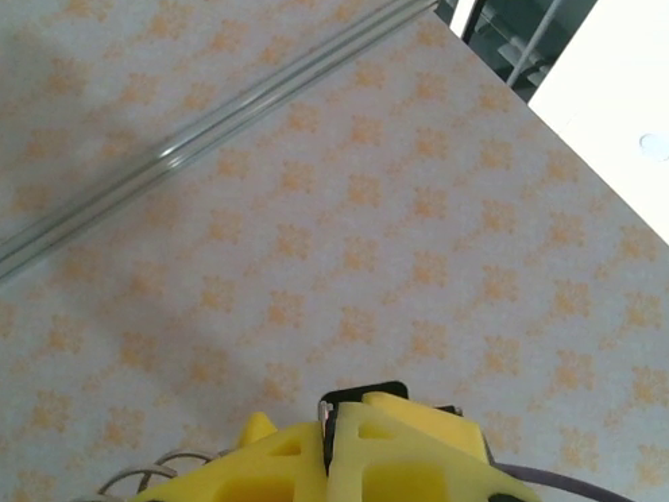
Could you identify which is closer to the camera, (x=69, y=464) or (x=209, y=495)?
(x=209, y=495)

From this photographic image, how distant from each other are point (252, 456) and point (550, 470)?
678 mm

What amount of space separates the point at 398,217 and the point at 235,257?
0.753 feet

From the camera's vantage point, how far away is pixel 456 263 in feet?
2.363

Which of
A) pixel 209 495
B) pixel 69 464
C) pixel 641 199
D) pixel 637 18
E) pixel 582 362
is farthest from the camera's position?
pixel 641 199

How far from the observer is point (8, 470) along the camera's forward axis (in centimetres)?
62.6

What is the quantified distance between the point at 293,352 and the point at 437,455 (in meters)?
0.614

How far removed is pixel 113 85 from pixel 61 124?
0.072 metres

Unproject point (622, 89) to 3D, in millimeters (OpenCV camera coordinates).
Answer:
(1141, -639, 2099)

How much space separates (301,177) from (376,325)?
232 millimetres

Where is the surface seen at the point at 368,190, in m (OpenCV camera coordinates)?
(0.048, -0.085, 0.746)

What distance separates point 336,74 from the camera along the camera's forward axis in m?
0.794

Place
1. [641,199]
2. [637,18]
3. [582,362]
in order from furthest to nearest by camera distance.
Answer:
[641,199], [637,18], [582,362]

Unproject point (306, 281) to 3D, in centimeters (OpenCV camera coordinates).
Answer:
(-3.7, 4.0, 70.7)

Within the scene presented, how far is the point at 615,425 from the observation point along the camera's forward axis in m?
0.667

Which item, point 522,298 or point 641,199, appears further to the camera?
point 641,199

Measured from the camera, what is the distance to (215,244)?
2.345ft

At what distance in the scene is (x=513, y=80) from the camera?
273.0 centimetres

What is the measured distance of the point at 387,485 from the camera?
0.255 ft

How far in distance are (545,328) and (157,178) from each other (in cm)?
55.9

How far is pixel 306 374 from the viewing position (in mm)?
674

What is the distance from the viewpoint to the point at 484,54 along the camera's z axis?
2908 millimetres

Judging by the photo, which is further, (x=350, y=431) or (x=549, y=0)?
(x=549, y=0)
